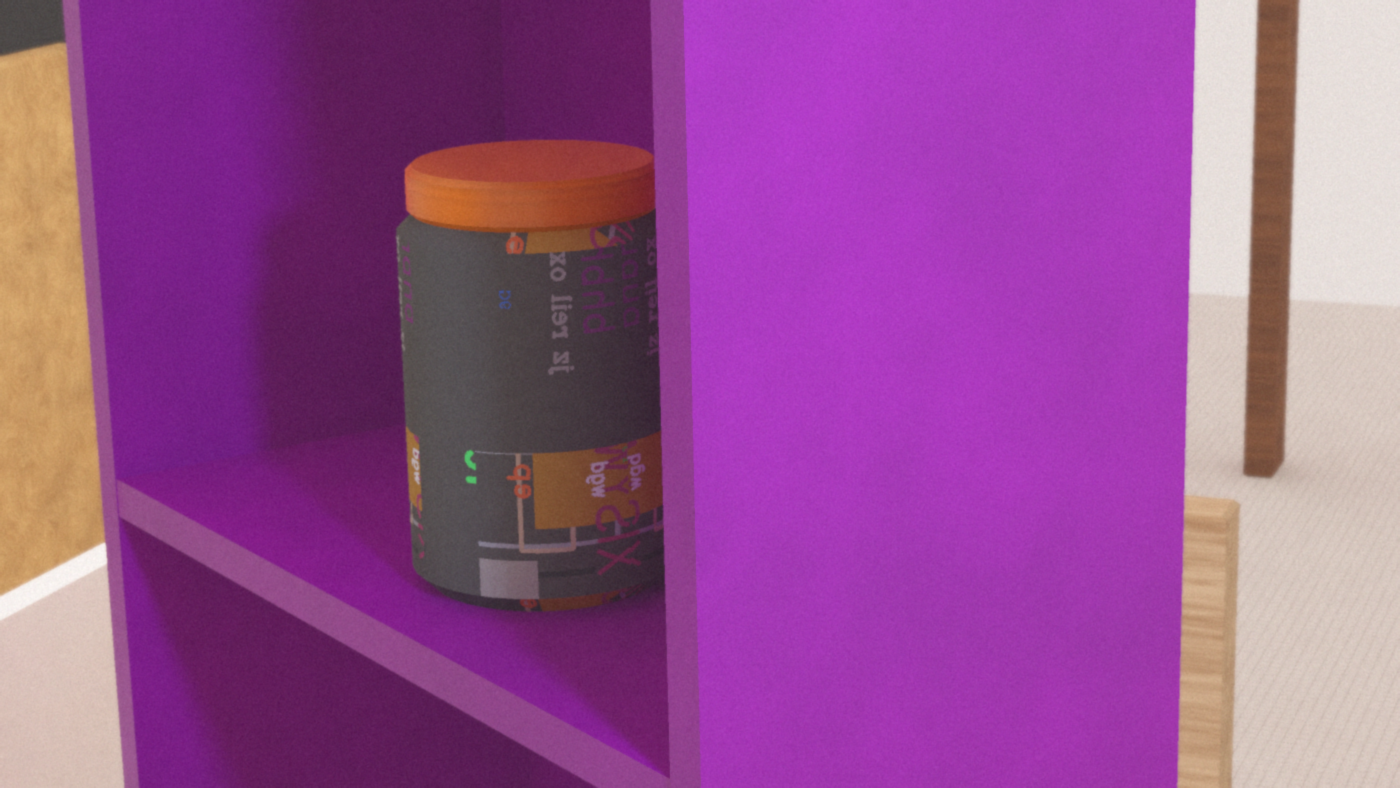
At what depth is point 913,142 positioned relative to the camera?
708mm

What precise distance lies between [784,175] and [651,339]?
165 millimetres

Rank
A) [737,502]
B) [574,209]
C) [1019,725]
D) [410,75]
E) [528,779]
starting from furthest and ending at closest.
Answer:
[528,779] → [410,75] → [574,209] → [1019,725] → [737,502]

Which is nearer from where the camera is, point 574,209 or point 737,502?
point 737,502

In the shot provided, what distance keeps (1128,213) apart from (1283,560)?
310.0 centimetres

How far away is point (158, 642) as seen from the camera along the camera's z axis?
1.021 meters

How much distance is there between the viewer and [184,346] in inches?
39.52

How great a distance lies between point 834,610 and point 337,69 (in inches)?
14.91

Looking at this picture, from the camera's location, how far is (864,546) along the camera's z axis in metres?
0.725

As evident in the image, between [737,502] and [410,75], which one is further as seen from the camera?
[410,75]

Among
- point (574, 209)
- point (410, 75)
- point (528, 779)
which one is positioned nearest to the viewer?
point (574, 209)

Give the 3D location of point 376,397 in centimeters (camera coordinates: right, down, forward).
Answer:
(-12.1, 0.1, 105.4)

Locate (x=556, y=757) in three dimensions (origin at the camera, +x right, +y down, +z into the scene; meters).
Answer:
(-0.039, 0.099, 0.769)

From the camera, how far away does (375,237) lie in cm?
104.0

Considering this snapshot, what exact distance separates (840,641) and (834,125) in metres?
0.134

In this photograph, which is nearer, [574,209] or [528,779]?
[574,209]

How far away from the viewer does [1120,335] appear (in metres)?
0.763

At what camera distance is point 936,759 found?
0.755 metres

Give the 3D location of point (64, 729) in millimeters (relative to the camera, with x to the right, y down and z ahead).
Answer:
(-310, 164, 1374)

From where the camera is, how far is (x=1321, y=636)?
348.0cm

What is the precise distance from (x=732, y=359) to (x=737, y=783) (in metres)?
0.111

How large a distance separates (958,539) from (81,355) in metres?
2.152

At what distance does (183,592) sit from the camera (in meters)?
1.023
